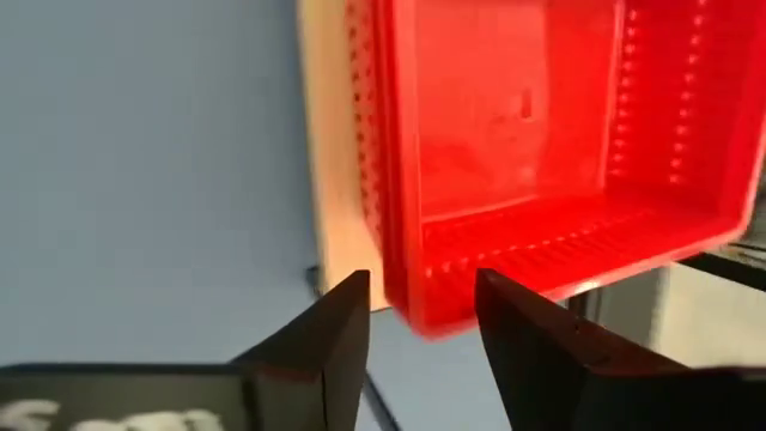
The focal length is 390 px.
is the red basket at (x=559, y=114) more right than the gripper fingers
Yes or no? yes
How far should I advance the hand so its fingertips are level with the red basket at (x=559, y=114)? I need it in cm. 11.4
Vertically, in the gripper's view, how far is the red basket at (x=559, y=114) from the jaws' center line? I need it in cm. Positive means up. 3.7
